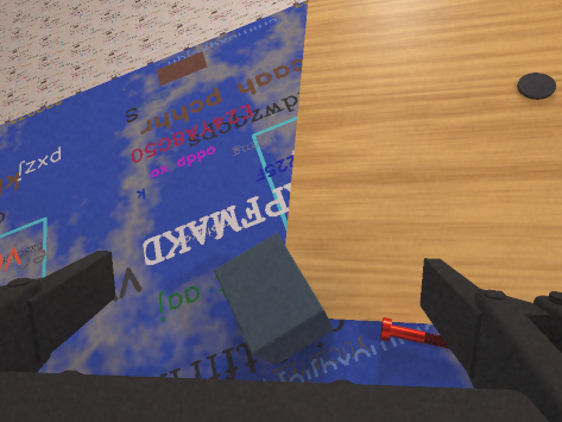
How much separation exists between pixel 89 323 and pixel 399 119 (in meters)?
0.202

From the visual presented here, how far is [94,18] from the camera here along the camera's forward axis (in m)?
2.085

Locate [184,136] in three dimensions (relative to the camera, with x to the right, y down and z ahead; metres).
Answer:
(-0.063, -0.049, 0.239)

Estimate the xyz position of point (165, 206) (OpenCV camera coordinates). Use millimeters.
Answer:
(-68, -3, 216)

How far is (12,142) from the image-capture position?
274 mm

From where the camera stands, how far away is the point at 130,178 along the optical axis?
23.2 centimetres

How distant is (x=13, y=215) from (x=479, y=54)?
0.310 m

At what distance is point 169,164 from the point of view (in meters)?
0.230

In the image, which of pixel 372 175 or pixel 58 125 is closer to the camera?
pixel 372 175

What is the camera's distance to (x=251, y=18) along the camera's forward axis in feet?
5.831

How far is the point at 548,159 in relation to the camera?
0.178 meters

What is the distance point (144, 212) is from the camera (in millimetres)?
217

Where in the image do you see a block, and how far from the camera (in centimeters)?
[272, 301], 13.5 centimeters

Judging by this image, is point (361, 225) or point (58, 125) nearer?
point (361, 225)

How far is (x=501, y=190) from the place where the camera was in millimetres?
176

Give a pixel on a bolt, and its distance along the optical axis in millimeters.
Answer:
(409, 334), 150 millimeters

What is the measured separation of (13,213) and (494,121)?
297 mm

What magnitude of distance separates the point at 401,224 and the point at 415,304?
40 mm

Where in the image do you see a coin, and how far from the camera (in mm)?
[536, 86], 196 mm
